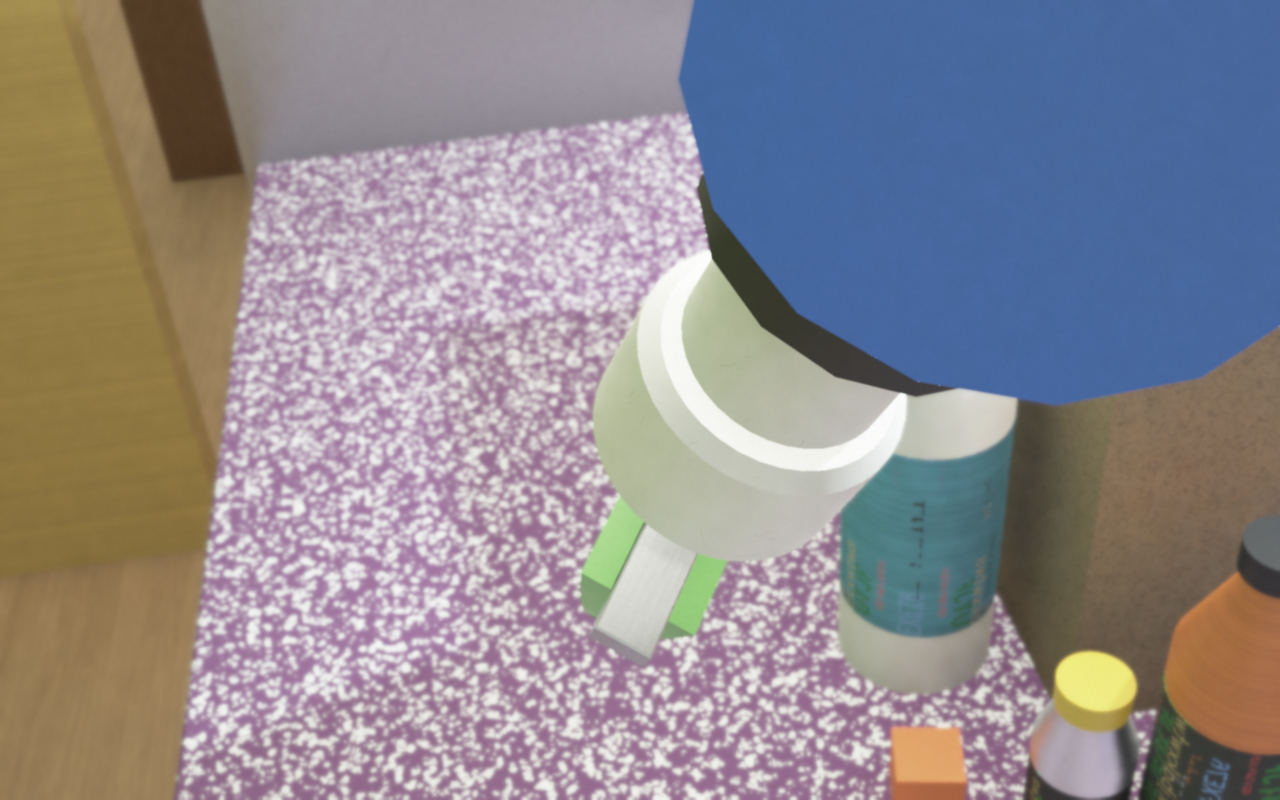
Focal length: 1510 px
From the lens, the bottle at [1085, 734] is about 59.2 cm away.
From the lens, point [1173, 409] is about 60.6 cm away.
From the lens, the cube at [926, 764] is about 66.7 cm away.
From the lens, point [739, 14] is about 20.3 cm away.
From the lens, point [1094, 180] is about 19.9 cm away.
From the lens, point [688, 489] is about 32.1 cm away.
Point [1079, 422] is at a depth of 63.9 cm.
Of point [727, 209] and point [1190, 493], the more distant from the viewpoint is point [1190, 493].
